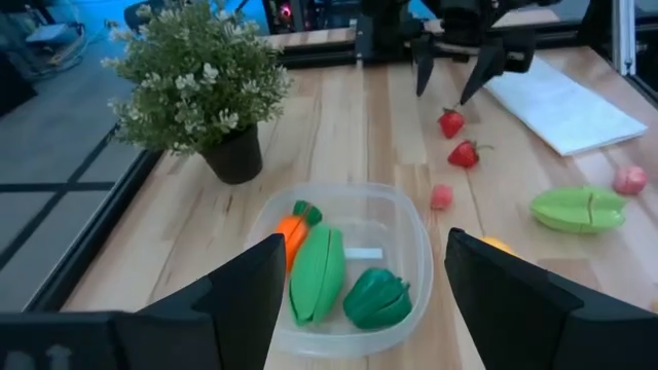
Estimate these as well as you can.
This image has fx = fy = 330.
The potted plant at <197, 63>: how far in front of the fingers, along the direction the hand points? A rough figure will do.
241 mm

The dark green pepper at <377, 302>: how far in front of the fingers, along the direction the hand points? A rough figure will do.
126 mm

what correction lines the end effector up with the potted plant at <197, 63>? horizontal and vertical
A rough figure will do.
139 mm left, 60 mm up

How far sideways must you move the gripper to be aligned with the dark green pepper at <377, 302>? A rough figure will do.
26 mm right

Vertical offset of the dark green pepper at <377, 302> w.r.t. gripper axis, gripper frame. A rough figure will do.
124 mm down

